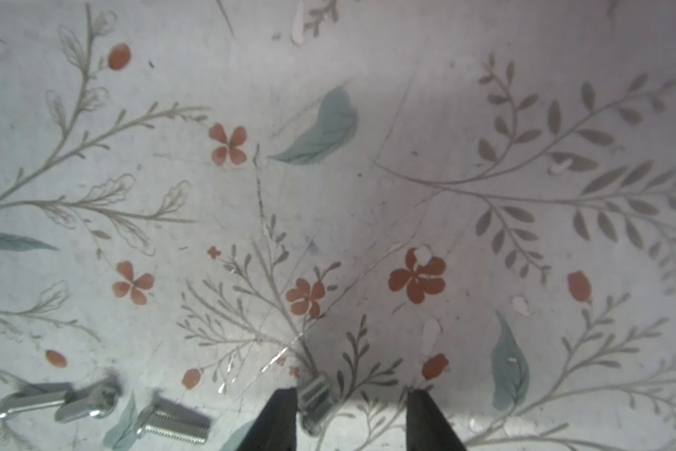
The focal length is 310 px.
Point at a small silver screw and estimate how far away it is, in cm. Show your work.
Position in the image: (154, 421)
Edge pixels: (137, 420), (209, 428)
Apparent size = sqrt((209 - 137)**2 + (428 - 420)**2) = 72 px
True size ~ 2.4 cm
Depth = focal length * true size / apparent size = 310 * 2.4 / 72 = 10.3 cm
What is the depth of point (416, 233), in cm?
9.6
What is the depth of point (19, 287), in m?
0.108
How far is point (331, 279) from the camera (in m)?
0.100
